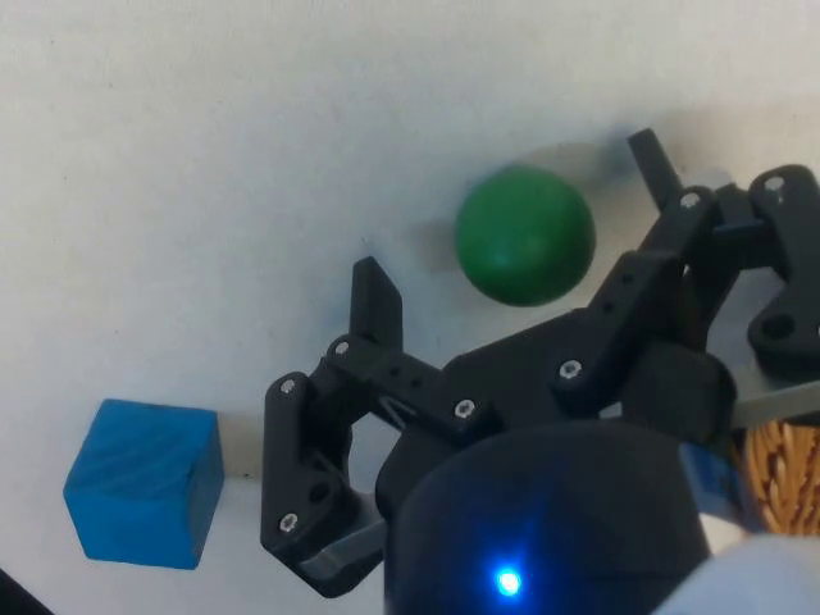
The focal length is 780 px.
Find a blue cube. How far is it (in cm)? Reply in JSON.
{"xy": [140, 499], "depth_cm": 30.9}
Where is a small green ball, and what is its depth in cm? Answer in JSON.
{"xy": [524, 235], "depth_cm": 22.1}
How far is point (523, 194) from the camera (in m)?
0.23
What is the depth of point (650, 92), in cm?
23.2
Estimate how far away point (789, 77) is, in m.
0.23
